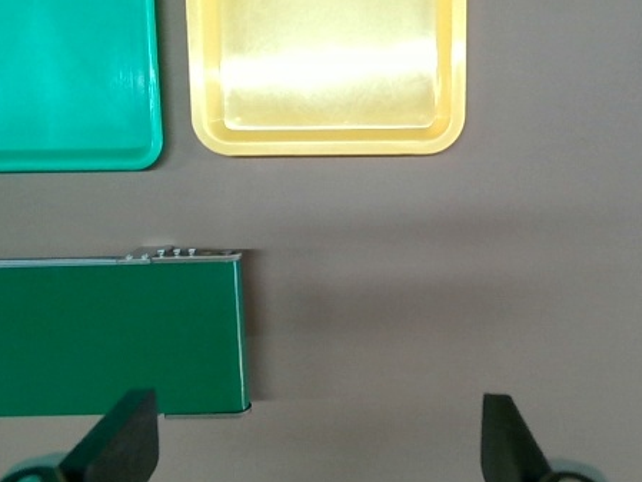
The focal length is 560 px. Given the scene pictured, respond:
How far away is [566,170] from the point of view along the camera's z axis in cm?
54.4

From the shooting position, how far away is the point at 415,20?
0.527 m

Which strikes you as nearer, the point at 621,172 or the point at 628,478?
the point at 621,172

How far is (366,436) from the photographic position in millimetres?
619

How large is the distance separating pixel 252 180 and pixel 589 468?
48.4 cm

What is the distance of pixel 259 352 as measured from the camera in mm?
609

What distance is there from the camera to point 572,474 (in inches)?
4.28

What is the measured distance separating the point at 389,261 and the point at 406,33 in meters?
0.231

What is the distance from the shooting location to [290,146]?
0.539m

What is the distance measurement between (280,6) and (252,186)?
0.182 meters

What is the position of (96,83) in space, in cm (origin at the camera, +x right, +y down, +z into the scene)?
(-22.7, -16.0, 56.6)

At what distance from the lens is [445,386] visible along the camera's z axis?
0.600 meters

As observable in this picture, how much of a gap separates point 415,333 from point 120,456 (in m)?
0.482

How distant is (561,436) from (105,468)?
1.938 feet

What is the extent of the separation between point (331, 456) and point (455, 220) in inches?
11.63

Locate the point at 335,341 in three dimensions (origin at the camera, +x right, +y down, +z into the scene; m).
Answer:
(0.016, 0.106, 0.600)

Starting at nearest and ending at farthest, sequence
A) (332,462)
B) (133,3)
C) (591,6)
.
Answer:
(591,6) < (133,3) < (332,462)

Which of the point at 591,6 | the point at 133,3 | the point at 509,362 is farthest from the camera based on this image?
the point at 509,362

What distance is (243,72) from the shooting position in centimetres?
55.2

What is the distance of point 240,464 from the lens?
638 mm

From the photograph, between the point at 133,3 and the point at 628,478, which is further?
the point at 628,478

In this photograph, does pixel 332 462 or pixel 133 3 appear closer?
pixel 133 3

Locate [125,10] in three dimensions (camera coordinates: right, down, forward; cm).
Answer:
(-19.4, -22.9, 54.9)
